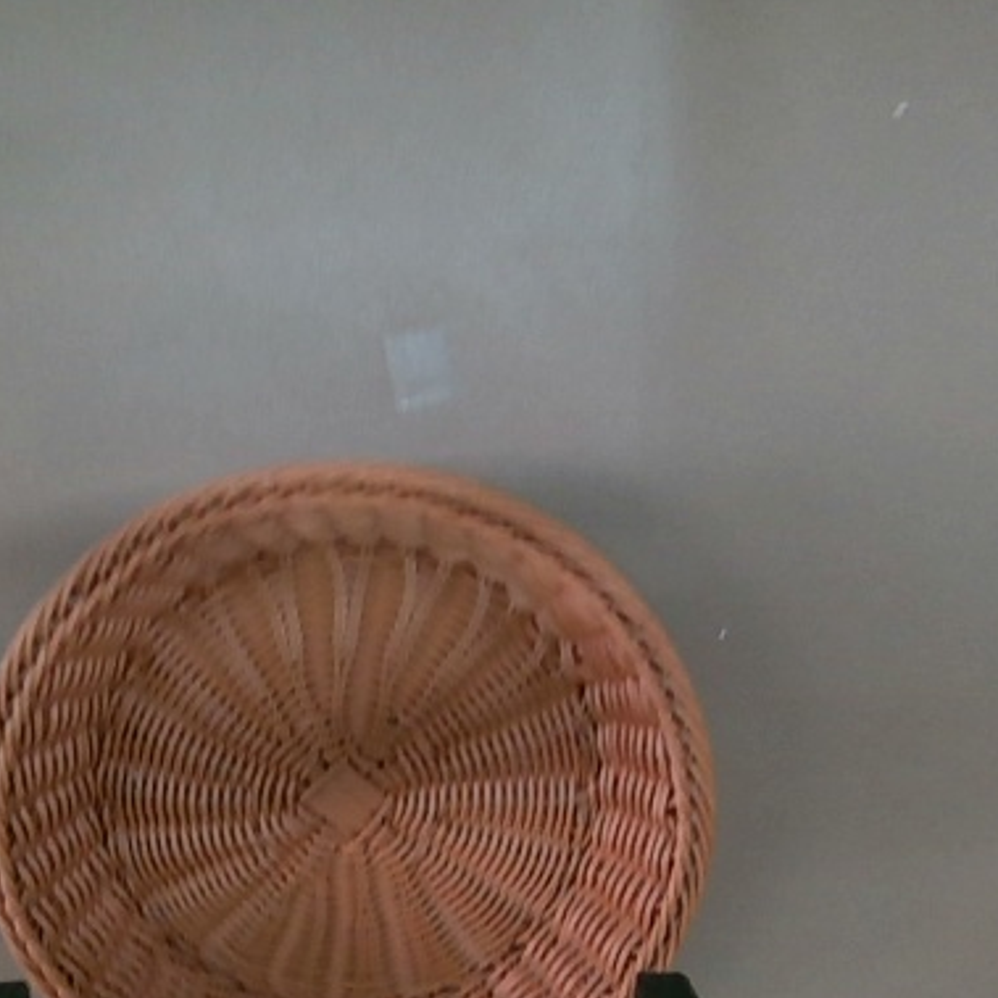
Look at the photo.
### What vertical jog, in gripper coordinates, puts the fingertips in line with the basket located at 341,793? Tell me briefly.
Move the gripper 7.2 cm down.

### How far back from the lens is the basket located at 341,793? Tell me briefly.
That's 45.2 cm.

